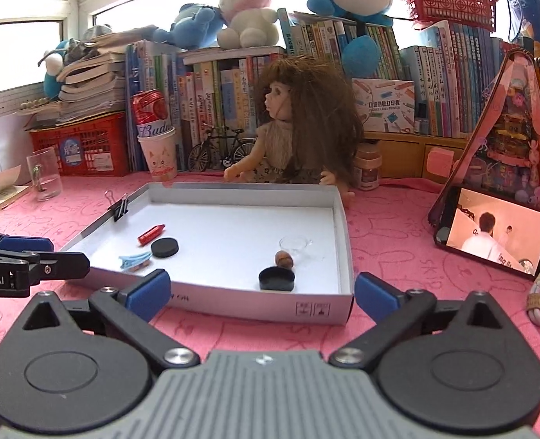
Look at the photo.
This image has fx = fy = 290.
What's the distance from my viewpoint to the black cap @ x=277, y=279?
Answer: 274 millimetres
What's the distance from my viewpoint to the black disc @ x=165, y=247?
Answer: 320 millimetres
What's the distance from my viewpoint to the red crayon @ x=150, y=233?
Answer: 343 millimetres
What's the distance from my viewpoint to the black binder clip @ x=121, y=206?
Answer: 371 millimetres
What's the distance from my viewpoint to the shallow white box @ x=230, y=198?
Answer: 434 millimetres
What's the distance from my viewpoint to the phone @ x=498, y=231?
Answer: 264 millimetres
